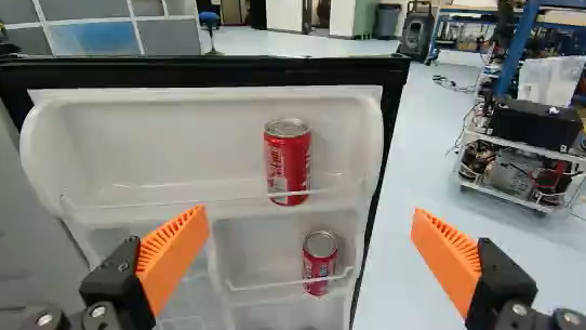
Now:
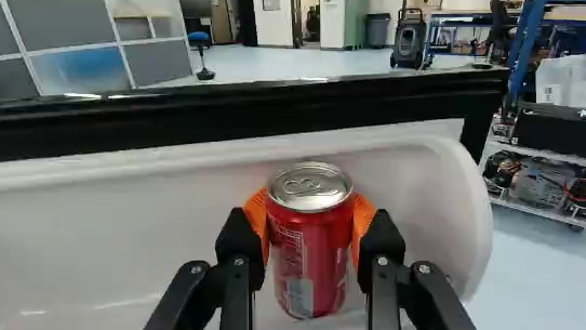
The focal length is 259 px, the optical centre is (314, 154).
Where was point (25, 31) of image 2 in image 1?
[45, 2]
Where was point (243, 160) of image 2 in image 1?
[252, 98]
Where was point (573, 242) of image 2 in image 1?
[535, 225]
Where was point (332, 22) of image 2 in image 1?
[342, 9]
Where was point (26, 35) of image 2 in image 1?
[46, 5]
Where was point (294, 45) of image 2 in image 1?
[303, 31]
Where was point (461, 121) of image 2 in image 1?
[380, 87]
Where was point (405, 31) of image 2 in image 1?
[413, 24]
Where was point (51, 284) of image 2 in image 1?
[134, 167]
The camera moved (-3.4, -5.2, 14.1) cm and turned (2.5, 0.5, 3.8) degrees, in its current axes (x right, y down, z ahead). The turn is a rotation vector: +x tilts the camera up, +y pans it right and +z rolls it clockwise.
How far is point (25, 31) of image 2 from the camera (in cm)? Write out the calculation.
In image 1: (45, 2)
Lens distortion: too large to triangulate
Depth ≈ 229.8 cm
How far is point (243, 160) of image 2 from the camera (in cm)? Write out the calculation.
In image 1: (252, 98)
Lens distortion: small
Corrected for the turn = (252, 98) rotated by (-2.5, -0.5, -3.8) degrees = (247, 114)
Shift in y = 114 − 160 = -46 px
Pixels from centre = 114 − 154 = -40 px
Depth = (focal length × move down − pixels from centre × move ahead) ÷ shift = (259 × (-5.2) − (-40) × 14.1) ÷ (-46) = (-1346.8 − (-564)) ÷ (-46) = -782.8 ÷ (-46) = 17.0 cm
